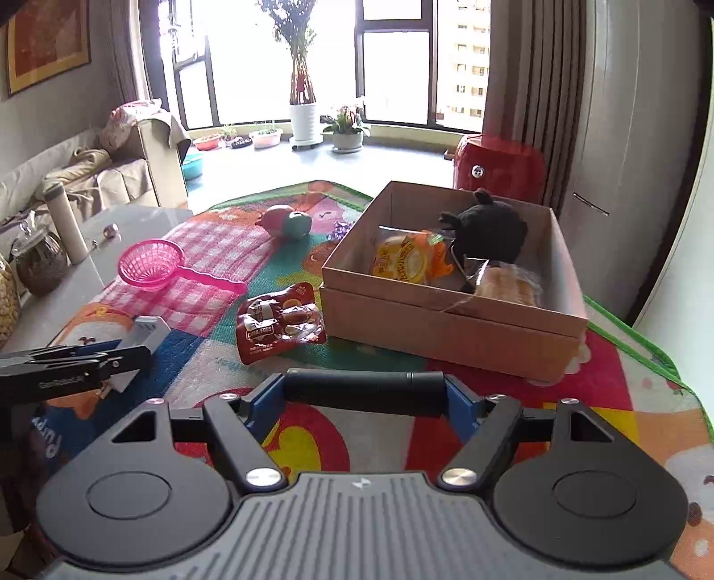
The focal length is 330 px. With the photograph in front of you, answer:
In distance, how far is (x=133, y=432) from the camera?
0.219ft

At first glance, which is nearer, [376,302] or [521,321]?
[521,321]

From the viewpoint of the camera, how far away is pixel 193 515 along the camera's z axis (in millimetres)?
41

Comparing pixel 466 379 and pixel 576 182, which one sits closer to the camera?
pixel 466 379

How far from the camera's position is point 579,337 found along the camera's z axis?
19.6cm

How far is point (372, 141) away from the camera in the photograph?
9.387 ft

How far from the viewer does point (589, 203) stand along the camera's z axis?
0.718 meters

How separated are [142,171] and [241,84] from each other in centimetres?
235.5

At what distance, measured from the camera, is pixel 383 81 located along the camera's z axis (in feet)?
8.519

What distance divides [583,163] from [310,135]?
8.468ft

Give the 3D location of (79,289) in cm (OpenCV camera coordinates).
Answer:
(-65.6, -2.6, 56.3)

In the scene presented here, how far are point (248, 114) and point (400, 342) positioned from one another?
3.923 meters

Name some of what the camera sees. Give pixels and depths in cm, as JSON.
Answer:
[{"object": "black cylinder", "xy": [364, 393], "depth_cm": 12.1}, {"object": "pink strainer", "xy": [154, 270], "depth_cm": 34.4}, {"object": "red stool", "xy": [499, 164], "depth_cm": 72.3}, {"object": "red snack packet", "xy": [279, 321], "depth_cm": 27.1}, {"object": "black plush toy", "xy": [488, 229], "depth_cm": 30.3}, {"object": "cardboard box", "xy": [446, 321], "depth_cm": 22.5}]

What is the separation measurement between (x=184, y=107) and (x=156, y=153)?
286.9cm

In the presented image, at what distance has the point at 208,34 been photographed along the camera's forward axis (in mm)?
2632

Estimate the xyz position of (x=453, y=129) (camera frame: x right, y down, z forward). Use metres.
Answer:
(0.832, -1.551, 2.632)

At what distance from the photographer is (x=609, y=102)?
529 mm

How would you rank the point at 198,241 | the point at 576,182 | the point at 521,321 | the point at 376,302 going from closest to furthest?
the point at 521,321
the point at 376,302
the point at 198,241
the point at 576,182
